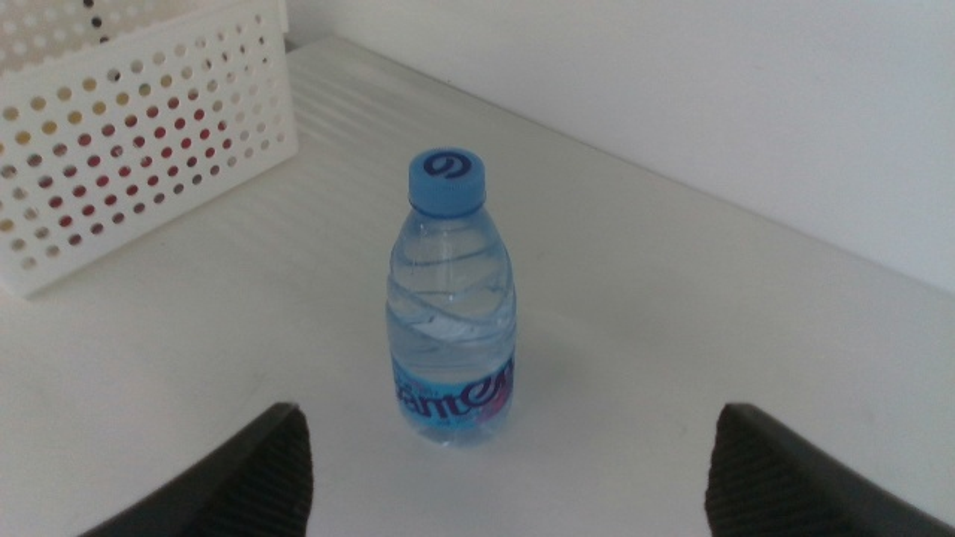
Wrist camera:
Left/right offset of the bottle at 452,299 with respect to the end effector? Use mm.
About 18 millimeters to the left.
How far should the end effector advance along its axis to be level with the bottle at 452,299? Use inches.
6 inches.
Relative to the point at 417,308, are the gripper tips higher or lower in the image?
The gripper tips are lower in the image.
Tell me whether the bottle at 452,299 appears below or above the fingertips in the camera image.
The bottle at 452,299 appears above the fingertips in the camera image.
